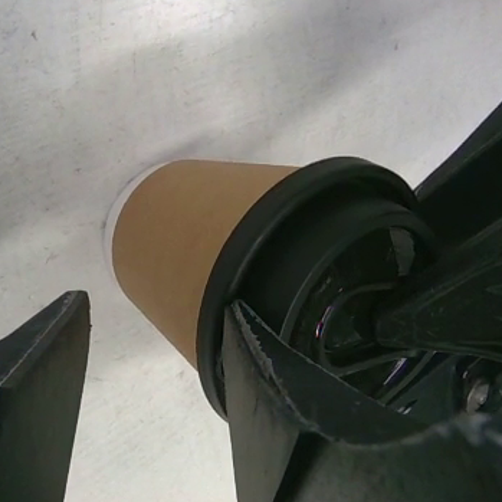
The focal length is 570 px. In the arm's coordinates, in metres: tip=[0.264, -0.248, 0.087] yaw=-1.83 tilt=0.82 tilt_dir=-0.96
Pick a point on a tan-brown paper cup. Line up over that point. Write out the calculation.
Tan-brown paper cup: at (170, 223)
Where the gripper would land: (42, 238)
Offset right in the image ~ 0.025 m
Offset up in the image ~ 0.013 m
Image right, in the arm's axes = (cos(yaw), sin(yaw)) = (cos(-1.83), sin(-1.83)) = (-0.256, -0.967)
Image up, in the arm's axes = (-sin(yaw), cos(yaw)) = (0.967, -0.256)
Move = offset right * image right + offset up * image up = 0.025 * (-0.256, -0.967) + 0.013 * (0.967, -0.256) = (0.006, -0.028) m
New position = tip + move = (0.264, -0.248) + (0.006, -0.028) = (0.270, -0.276) m
Length of the move = sqrt(0.006**2 + (-0.028)**2) = 0.029 m
Already lined up (within 0.02 m)? 0.029 >= 0.02, so no
